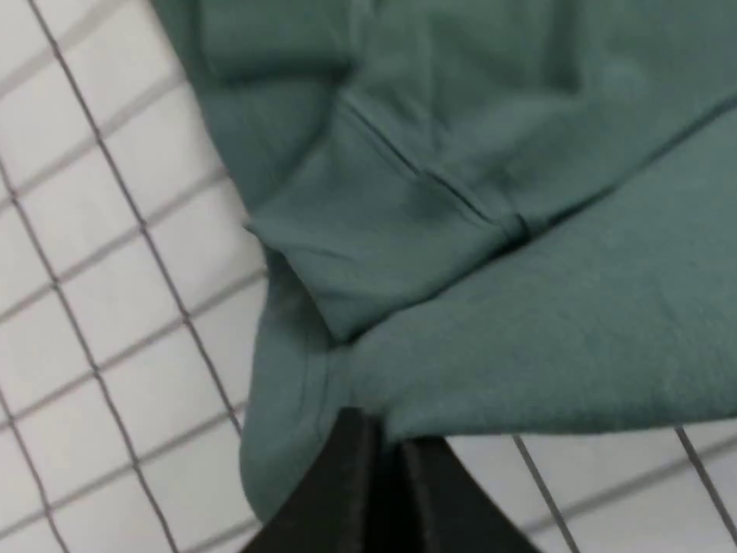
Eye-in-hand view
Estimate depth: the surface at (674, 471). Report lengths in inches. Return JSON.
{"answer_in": 8.8}
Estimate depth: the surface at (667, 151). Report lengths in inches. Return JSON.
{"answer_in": 8.8}
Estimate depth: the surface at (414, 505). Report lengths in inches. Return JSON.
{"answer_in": 3.3}
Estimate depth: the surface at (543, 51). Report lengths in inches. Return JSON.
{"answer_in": 9.2}
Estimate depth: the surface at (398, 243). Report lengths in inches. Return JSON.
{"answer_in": 9.5}
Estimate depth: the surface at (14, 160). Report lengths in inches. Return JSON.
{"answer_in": 11.6}
